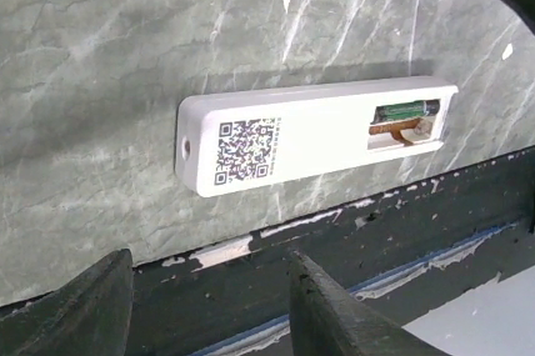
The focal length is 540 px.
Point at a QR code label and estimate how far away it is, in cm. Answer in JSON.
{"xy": [248, 145], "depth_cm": 20.7}
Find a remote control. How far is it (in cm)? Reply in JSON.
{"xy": [303, 141], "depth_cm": 22.2}
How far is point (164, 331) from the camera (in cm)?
25.5
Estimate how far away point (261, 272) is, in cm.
27.6
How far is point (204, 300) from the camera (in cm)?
26.1
